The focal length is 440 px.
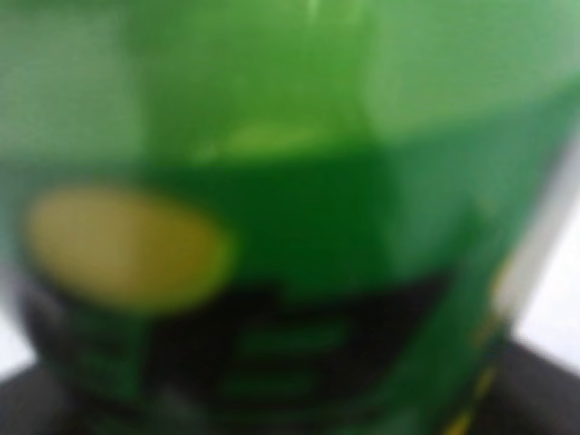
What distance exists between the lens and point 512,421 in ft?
0.181

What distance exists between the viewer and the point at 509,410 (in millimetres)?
59

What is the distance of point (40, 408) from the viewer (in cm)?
6.0

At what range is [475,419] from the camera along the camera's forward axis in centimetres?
5.7
